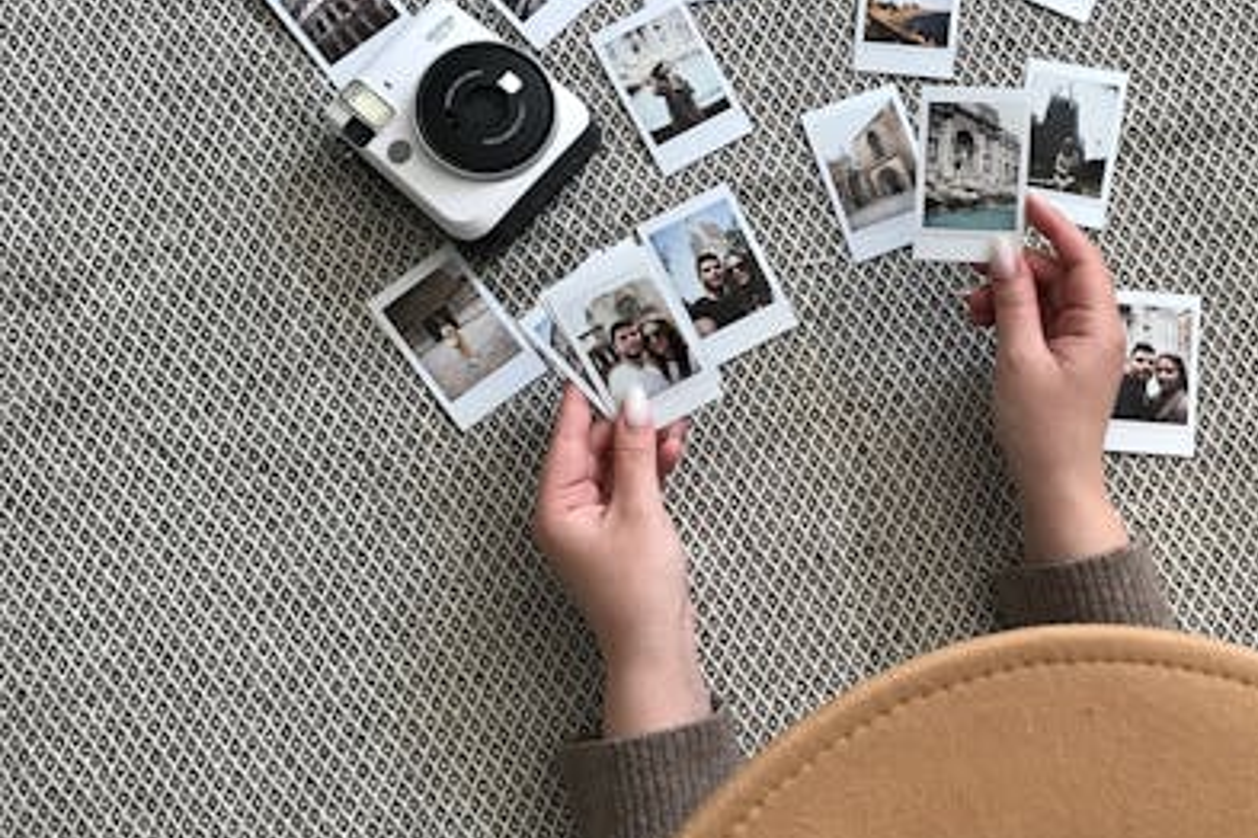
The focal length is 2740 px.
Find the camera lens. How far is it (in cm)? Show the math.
Position in the image: (484, 110)
Edge pixels: (424, 75), (545, 139)
Size in the image = √((545 − 424)² + (139 − 75)²) = 137 px
Actual size ≈ 6.9 cm
Distance from the camera = focal length × actual size ÷ size in the image = 2740 × 6.9 ÷ 137 = 138.0 cm
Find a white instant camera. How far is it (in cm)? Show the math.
Position in the image: (465, 123)
Edge pixels: (363, 62), (564, 183)
Size in the image = √((564 − 363)² + (183 − 62)²) = 235 px
Actual size ≈ 11.8 cm
Distance from the camera = focal length × actual size ÷ size in the image = 2740 × 11.8 ÷ 235 = 137.6 cm
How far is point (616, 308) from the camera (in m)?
1.409
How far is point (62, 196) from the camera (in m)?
1.414
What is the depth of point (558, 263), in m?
1.414
